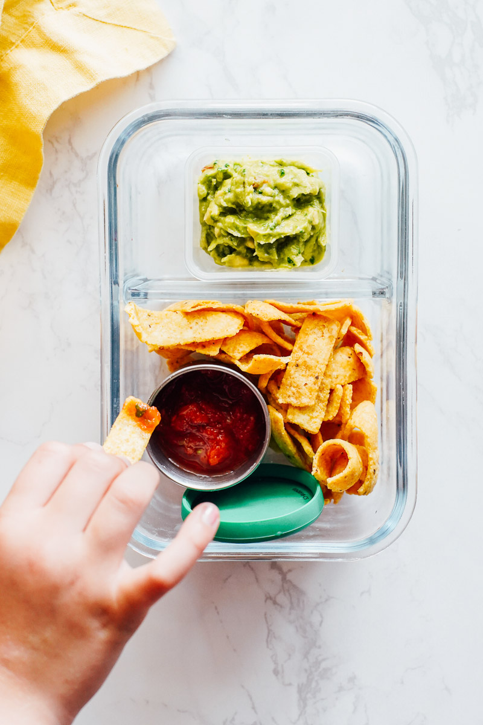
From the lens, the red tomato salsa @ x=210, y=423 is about 44 centimetres away.
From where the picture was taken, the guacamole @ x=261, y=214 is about 44 centimetres away.
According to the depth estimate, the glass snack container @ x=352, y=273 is 47 centimetres from the camera.
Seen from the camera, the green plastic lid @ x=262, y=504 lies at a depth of 45 centimetres.
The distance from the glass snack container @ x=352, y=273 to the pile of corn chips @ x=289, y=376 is 7 centimetres.
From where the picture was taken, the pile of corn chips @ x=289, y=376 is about 44 centimetres away.
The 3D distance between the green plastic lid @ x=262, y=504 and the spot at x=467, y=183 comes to 19 centimetres.
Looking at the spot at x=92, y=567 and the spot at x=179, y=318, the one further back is the spot at x=179, y=318.
